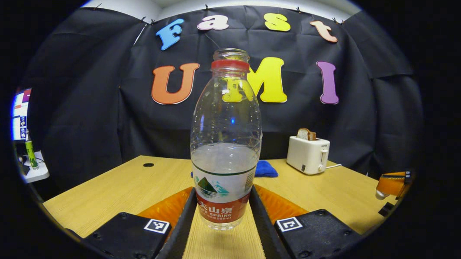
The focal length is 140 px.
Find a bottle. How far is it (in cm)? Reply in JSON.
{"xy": [226, 129], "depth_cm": 9.4}
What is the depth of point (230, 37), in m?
0.670
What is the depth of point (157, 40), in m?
0.710
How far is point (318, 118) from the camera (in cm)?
63.6
